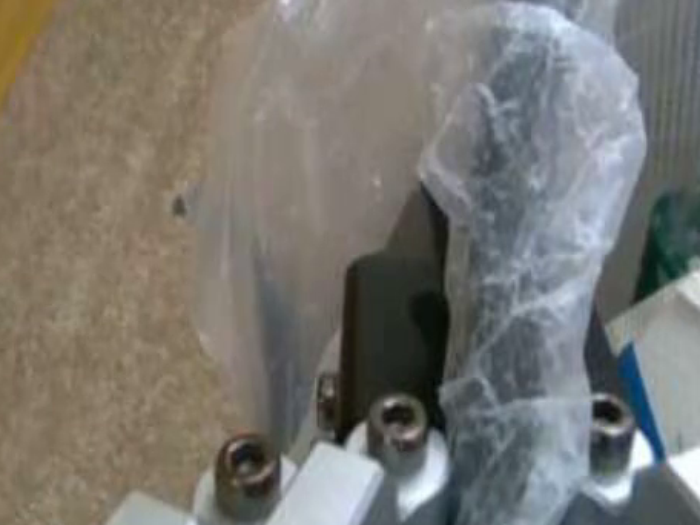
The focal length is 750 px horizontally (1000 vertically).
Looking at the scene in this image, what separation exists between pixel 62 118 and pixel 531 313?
45.1 cm

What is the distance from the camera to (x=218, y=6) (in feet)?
1.68

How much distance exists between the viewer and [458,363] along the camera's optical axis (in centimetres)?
9.9

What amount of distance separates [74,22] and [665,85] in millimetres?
431

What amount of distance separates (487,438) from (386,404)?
0.044ft

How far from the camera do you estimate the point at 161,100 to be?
485mm

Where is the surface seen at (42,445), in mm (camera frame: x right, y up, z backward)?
(-163, -73, -403)

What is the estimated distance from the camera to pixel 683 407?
0.526 feet

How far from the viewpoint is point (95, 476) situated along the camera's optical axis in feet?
1.29

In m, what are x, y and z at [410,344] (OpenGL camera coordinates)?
(0.009, -0.009, -0.108)

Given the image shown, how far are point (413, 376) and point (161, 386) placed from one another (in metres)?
0.33

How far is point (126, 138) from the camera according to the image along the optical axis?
0.48 metres

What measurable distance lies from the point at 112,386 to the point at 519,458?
35.4cm

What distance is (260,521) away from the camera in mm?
92

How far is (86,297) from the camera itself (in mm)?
435

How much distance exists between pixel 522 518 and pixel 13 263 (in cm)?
42.1

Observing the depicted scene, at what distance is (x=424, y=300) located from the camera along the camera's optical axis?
4.36 inches

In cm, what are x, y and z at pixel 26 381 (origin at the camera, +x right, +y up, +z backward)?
(-17.7, -4.9, -41.9)
